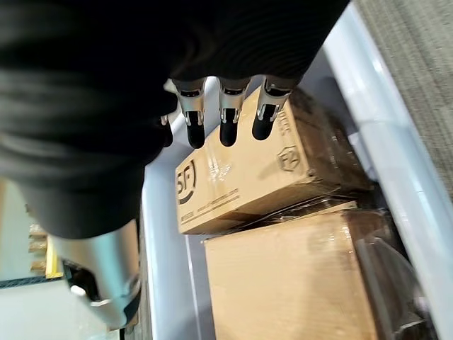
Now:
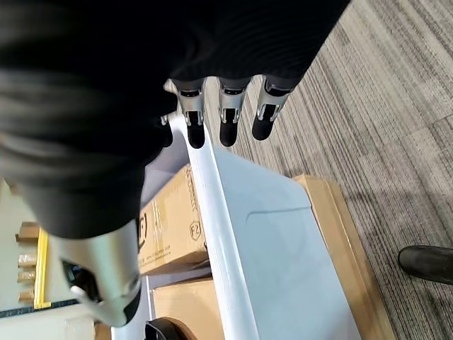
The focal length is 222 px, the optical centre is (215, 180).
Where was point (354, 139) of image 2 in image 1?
[430, 85]
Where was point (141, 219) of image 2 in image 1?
[185, 170]
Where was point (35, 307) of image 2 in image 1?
[47, 276]
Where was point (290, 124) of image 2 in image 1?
hidden
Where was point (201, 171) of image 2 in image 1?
[346, 43]
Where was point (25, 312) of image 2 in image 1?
[37, 281]
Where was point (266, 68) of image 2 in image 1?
on the gripper
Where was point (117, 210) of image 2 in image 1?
on the gripper
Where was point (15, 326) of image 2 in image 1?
[26, 295]
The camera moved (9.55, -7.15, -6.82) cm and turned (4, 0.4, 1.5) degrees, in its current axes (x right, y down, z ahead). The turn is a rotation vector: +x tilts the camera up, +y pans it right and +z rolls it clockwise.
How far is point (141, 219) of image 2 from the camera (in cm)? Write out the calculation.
Same point in image 1: (185, 170)
Lens distortion: small
Without the rotation = (185, 170) rotated by (-4, -0.4, -1.5) degrees = (183, 186)
Disparity in x = 183 - 141 = 42 px
Pixels from centre = 183 - 215 = -32 px
Depth = (focal length * move right - pixels from centre * move ahead) / disparity = (222 * 9.55 - (-32) * (-6.82)) / 42 = (2120.1 - 218.24) / 42 = 1901.86 / 42 = 45.3 cm
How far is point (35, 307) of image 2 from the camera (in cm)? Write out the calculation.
Same point in image 1: (47, 276)
Lens distortion: small
Without the rotation = (47, 276) rotated by (-4, -0.4, -1.5) degrees = (42, 300)
Disparity in x = 42 - 35 = 7 px, too small to triangulate
Depth by eye ~ 118.7 cm
